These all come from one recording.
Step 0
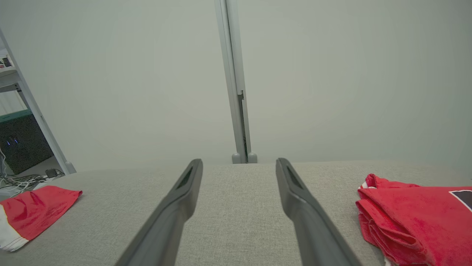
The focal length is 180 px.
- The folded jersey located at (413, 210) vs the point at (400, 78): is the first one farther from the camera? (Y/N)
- N
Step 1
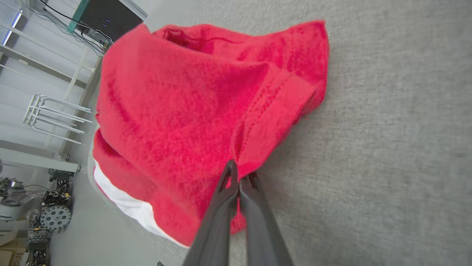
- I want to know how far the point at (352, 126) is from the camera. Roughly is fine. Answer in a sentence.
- Seen from the camera, the point at (352, 126) lies at a depth of 0.10 m.
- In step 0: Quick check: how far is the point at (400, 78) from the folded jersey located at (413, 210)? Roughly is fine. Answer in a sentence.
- From the point at (400, 78) to the folded jersey located at (413, 210) it is 0.59 m.
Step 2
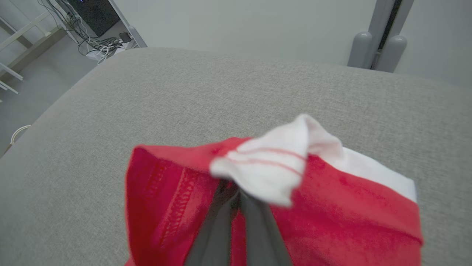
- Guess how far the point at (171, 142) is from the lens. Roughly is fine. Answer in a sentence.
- The distance from the camera to the point at (171, 142) comes out to 0.20 m.
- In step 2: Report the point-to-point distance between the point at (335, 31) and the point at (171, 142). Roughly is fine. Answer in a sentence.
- The distance separating the point at (335, 31) and the point at (171, 142) is roughly 0.51 m.
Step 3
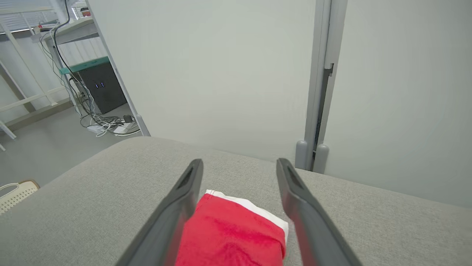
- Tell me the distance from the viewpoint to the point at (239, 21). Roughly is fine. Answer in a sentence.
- The scene depth at the point at (239, 21) is 0.55 m.
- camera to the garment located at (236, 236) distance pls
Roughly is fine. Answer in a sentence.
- Judging by eye, the garment located at (236, 236) is 0.21 m from the camera.
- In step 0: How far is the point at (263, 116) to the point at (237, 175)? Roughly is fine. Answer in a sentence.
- The vector from the point at (263, 116) to the point at (237, 175) has a length of 0.39 m.
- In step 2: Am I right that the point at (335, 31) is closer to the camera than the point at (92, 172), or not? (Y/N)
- N
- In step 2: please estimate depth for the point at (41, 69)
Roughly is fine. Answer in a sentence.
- The distance from the camera to the point at (41, 69) comes out to 1.59 m.
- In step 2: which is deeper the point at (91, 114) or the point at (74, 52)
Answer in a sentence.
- Between the point at (91, 114) and the point at (74, 52), the object deeper in the scene is the point at (74, 52).
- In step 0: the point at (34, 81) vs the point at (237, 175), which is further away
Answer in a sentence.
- From the camera's viewpoint, the farther of the point at (34, 81) and the point at (237, 175) is the point at (34, 81).
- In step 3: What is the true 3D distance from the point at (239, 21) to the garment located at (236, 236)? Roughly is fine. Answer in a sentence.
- A straight line from the point at (239, 21) to the garment located at (236, 236) would be 0.60 m long.
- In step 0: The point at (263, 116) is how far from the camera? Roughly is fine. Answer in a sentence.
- The point at (263, 116) lies at roughly 0.72 m from the camera.
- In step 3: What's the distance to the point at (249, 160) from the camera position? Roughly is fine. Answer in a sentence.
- The distance from the camera to the point at (249, 160) is 0.43 m.
